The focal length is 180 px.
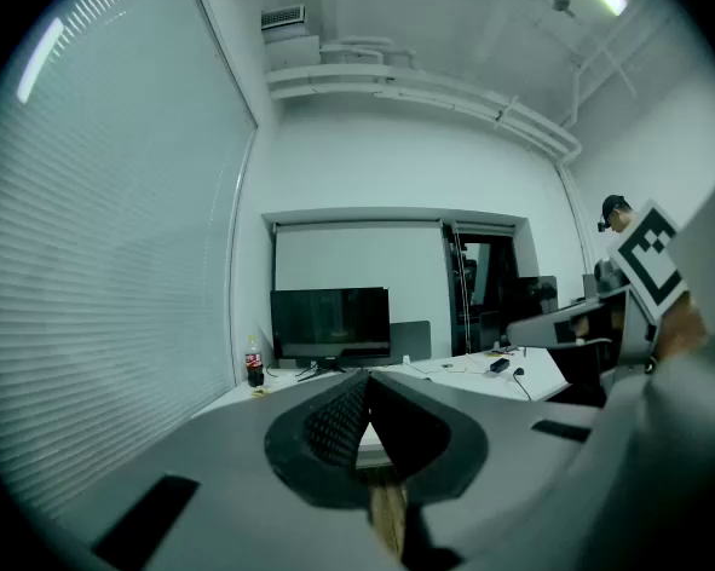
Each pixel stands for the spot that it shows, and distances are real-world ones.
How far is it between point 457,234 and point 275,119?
196.7cm

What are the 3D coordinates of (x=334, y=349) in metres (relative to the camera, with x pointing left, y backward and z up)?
(0.120, -0.923, -0.331)

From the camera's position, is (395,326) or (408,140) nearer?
(395,326)

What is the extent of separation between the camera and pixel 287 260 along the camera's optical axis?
4.326ft

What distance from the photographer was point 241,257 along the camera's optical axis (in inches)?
37.86

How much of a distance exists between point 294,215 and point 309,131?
34.54 inches

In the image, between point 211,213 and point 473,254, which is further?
point 473,254

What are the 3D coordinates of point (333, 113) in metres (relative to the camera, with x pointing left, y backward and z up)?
(0.257, -1.363, 1.675)

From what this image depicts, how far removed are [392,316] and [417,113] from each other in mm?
2026

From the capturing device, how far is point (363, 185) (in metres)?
1.222

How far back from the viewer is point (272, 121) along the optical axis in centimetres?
120.3

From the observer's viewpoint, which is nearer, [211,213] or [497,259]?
[211,213]

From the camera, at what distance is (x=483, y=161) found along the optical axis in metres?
1.282

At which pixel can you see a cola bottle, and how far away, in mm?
(255, 368), 785 mm

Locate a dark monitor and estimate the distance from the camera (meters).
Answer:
(330, 322), 0.927 meters

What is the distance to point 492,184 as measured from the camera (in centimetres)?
124.3

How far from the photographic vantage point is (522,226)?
1292 millimetres

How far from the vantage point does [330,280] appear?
1296 millimetres

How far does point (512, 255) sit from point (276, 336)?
82.22 inches
